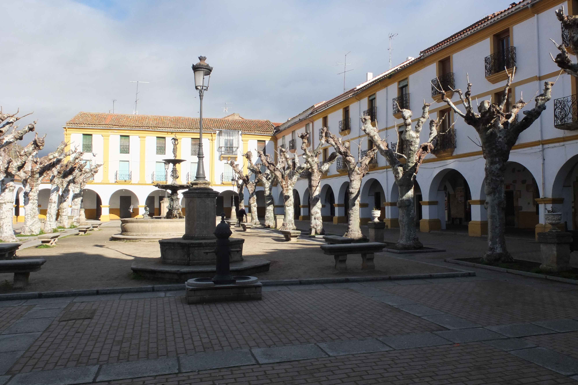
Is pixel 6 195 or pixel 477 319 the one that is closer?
pixel 477 319

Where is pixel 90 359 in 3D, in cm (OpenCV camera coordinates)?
(-193, 162, 406)

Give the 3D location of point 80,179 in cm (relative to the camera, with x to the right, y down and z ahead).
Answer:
(-1460, -88, 2933)

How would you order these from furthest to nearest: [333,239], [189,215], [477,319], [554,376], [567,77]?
[567,77]
[333,239]
[189,215]
[477,319]
[554,376]

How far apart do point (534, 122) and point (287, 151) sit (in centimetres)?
2459

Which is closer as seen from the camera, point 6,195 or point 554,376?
point 554,376

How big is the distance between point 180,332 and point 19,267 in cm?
409

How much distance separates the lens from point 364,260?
9.45m

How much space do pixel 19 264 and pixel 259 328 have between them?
15.7 feet

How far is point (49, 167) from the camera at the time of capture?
19594 millimetres

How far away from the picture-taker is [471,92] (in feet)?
62.4

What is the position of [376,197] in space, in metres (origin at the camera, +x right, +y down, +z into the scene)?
(6.56, 0.36, 31.52)

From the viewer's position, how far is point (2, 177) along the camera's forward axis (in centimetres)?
1623

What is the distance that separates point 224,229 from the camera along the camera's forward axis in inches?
250

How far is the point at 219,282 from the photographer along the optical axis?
647 centimetres

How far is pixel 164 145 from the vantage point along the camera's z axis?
42.0 m

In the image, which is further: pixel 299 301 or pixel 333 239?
pixel 333 239

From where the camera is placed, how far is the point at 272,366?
3922 millimetres

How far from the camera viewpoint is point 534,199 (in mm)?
21281

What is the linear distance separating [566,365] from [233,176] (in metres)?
36.8

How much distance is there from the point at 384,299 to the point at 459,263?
478cm

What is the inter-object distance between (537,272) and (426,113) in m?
6.61

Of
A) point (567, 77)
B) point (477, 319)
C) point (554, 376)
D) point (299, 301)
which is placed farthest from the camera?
point (567, 77)
